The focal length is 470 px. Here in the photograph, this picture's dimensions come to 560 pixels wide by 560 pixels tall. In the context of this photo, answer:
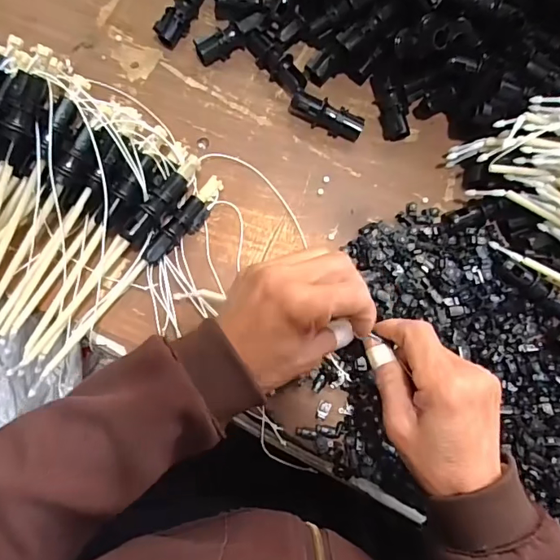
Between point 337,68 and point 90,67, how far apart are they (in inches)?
8.83

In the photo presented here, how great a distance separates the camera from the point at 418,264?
15.78 inches

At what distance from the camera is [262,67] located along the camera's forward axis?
0.436 m

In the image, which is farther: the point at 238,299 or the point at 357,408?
the point at 357,408

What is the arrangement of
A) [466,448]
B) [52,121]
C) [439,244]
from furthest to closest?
1. [439,244]
2. [52,121]
3. [466,448]

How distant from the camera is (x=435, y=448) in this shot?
10.65 inches

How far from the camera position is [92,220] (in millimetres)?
373

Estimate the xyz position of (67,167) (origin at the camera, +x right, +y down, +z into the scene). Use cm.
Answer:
(-15.9, -8.4, 35.3)

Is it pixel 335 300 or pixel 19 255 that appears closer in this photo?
pixel 335 300

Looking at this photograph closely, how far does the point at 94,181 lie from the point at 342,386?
0.834 ft

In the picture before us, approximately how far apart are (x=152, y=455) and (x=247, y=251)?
196mm

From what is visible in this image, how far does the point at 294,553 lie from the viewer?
0.271 meters

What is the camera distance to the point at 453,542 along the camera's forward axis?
0.887ft

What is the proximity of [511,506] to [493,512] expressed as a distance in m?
0.012

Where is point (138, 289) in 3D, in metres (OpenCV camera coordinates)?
(-0.117, 0.008, 0.390)

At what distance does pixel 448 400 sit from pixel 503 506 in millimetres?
66

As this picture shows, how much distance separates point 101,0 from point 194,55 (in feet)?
0.334

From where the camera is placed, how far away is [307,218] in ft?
1.357

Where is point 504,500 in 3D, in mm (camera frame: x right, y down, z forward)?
(125, 123, 264)

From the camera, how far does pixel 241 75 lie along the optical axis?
0.435 m

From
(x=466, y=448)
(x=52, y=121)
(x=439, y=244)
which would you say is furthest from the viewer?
(x=439, y=244)

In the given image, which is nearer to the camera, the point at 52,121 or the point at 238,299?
the point at 238,299

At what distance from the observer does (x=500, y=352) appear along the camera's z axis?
38.5 cm
